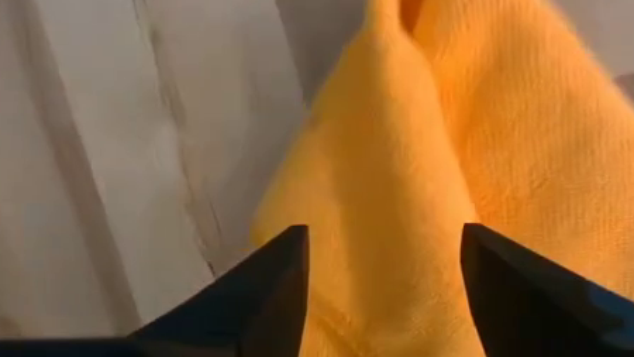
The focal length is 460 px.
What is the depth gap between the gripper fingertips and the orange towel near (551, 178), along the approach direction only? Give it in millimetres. 33
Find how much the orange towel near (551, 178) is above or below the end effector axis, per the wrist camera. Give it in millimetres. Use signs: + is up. +3
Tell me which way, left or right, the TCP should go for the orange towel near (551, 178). right
